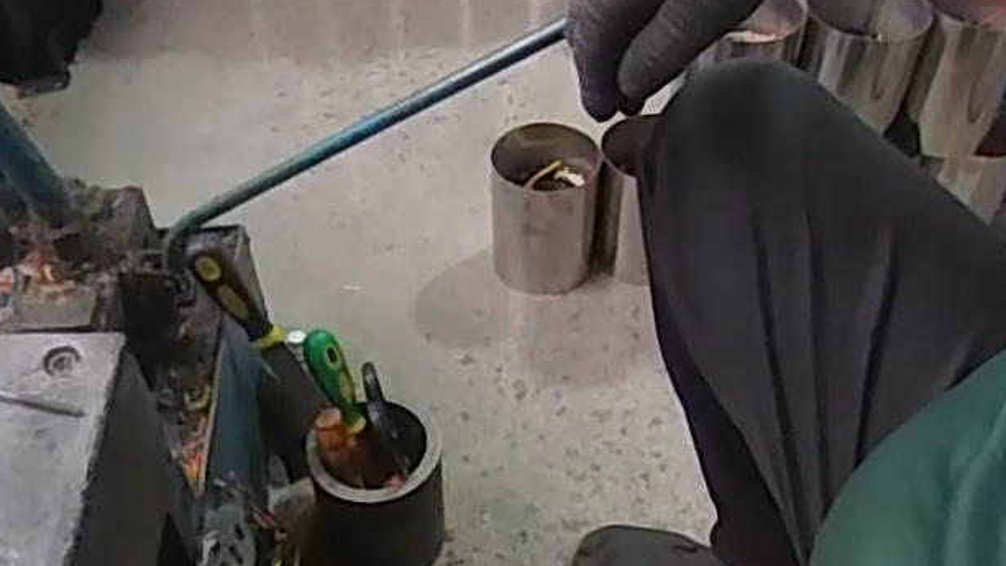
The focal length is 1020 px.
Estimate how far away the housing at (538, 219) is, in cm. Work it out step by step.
Edge pixels: (544, 122), (544, 296)
Actual size ~ 20.0 cm
Size in pixels = 296 - 122 = 174 px
Depth = focal length * actual size / size in pixels = 1020 * 20.0 / 174 = 117.2 cm
